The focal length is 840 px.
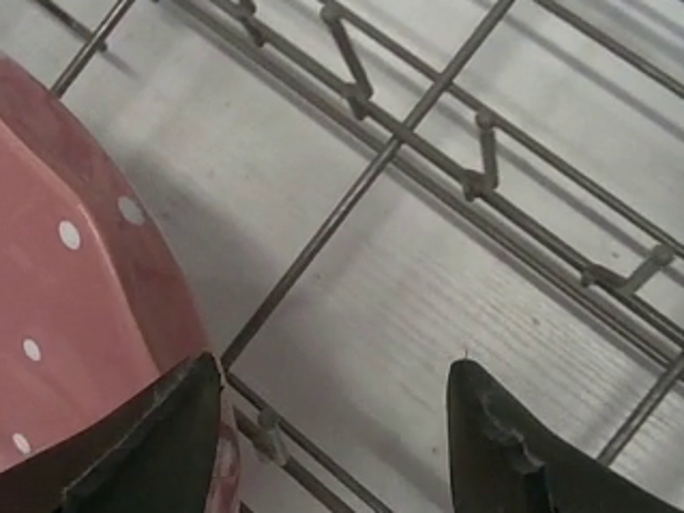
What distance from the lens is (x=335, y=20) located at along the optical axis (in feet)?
0.923

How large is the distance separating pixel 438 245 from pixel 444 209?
0.042ft

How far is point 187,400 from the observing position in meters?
0.124

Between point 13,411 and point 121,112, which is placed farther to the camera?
point 121,112

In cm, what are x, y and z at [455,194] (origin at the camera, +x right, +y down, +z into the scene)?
(3.9, -2.1, 29.0)

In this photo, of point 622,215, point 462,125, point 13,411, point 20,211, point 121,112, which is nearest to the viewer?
point 20,211

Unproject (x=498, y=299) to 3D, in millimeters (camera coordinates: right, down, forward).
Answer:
(53, 15, 281)

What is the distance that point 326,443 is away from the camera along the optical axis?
287 millimetres

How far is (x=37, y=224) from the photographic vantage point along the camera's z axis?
18.4 centimetres

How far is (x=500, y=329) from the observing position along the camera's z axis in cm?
27.9

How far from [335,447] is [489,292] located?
0.074 metres

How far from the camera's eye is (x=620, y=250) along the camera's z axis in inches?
10.82

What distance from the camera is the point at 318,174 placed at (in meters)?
0.302

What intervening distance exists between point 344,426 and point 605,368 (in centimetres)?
8.9

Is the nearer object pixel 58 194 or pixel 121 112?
pixel 58 194

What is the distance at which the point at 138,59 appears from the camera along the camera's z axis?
0.322 metres

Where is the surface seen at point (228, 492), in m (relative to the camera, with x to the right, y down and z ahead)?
(-0.025, 0.052, 0.184)

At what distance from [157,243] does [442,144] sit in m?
0.150

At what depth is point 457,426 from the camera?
0.138m

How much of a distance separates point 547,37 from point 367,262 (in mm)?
100

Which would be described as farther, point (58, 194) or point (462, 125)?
point (462, 125)

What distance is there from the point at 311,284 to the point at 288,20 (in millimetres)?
98

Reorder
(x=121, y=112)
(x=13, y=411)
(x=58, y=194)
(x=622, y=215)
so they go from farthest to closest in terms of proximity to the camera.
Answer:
(x=121, y=112), (x=622, y=215), (x=13, y=411), (x=58, y=194)
